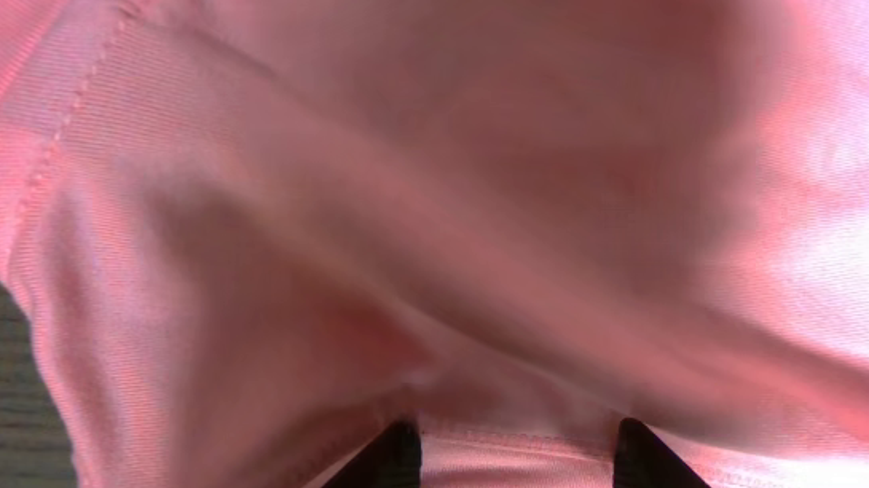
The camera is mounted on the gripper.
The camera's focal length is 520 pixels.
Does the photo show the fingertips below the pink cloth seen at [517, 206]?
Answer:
yes
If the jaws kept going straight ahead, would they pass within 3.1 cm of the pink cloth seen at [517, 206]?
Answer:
no
